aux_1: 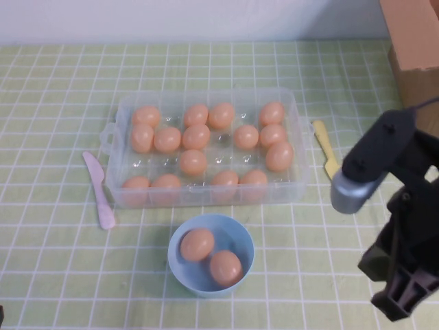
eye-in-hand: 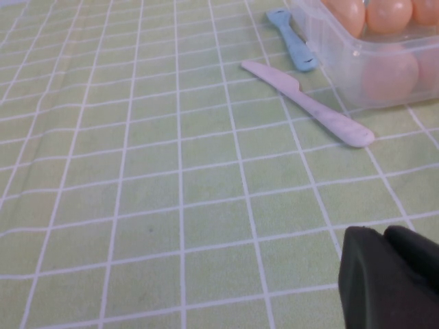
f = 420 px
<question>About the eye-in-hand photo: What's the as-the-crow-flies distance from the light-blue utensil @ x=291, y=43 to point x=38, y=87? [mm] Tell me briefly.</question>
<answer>approx 294 mm</answer>
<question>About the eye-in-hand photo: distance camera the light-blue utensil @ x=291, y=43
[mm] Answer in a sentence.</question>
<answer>It's 451 mm away.</answer>
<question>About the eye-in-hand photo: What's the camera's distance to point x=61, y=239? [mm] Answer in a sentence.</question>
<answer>I'd estimate 301 mm.</answer>
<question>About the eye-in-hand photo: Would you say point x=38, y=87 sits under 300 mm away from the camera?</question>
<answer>No</answer>
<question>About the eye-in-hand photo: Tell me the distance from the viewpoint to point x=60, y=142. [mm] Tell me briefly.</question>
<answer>Roughly 388 mm.</answer>
